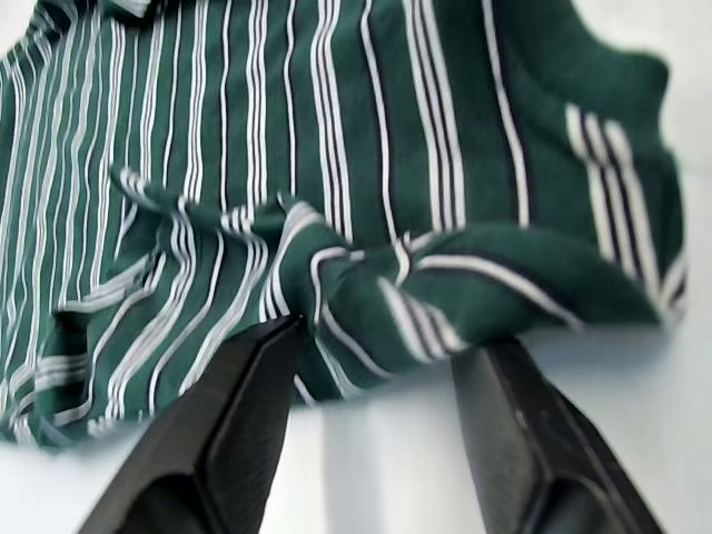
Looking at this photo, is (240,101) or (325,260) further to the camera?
(240,101)

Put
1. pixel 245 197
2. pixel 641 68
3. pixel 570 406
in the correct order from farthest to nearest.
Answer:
pixel 245 197 → pixel 641 68 → pixel 570 406

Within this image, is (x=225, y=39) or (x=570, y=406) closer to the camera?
(x=570, y=406)

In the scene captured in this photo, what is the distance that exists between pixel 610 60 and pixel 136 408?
0.625ft

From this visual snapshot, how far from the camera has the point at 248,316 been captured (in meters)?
0.12

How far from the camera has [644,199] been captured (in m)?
0.08

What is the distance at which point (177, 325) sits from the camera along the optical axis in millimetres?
136

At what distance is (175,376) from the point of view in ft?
0.42

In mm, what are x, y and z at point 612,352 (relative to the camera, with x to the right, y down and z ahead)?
(55, 14, 75)

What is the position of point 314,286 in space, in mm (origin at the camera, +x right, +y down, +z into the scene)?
(-14, -1, 97)

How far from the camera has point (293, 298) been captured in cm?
10.2

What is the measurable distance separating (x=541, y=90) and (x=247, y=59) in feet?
0.40

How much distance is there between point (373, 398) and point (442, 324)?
0.131 ft

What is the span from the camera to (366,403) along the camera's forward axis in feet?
0.33

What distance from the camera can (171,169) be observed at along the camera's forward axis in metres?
0.16

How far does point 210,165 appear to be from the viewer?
0.15 meters

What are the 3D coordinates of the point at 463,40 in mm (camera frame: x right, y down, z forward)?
(29, -72, 98)

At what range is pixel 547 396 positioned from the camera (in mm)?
61

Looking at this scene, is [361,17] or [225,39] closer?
[361,17]

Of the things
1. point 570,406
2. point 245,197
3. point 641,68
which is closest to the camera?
point 570,406

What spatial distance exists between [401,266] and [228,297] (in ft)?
0.24

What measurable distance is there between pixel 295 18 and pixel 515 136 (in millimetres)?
106

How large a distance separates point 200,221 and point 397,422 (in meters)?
0.11
